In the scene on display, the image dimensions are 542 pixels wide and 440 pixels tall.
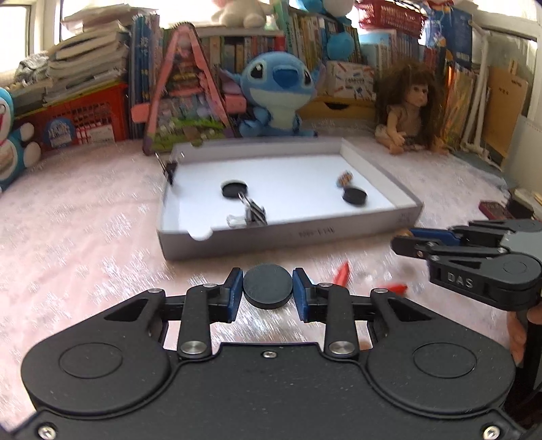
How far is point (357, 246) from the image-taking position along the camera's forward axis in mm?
259

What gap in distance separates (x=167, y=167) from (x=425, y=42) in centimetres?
86.6

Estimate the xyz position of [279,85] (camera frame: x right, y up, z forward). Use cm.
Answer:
(1.9, 23.9, 42.7)

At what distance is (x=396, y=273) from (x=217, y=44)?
1.858 feet

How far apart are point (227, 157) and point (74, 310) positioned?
32.6 centimetres

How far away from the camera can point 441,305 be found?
7.55 inches

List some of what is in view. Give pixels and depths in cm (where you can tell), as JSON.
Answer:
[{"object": "black disc", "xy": [267, 284]}, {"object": "shallow grey box", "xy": [287, 235], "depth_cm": 23.9}]

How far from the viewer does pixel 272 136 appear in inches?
18.90

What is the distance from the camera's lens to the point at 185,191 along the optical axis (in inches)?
12.70

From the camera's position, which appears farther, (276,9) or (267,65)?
(276,9)

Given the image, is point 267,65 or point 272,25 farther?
point 272,25

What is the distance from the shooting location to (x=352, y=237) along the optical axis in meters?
0.268

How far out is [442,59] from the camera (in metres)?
0.550

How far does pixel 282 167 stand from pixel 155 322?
345 mm

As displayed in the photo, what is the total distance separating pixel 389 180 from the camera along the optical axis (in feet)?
1.111

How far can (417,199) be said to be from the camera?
289 millimetres

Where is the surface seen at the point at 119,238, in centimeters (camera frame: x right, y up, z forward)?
(-16.5, -2.7, 24.1)

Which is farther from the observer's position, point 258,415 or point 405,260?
point 405,260
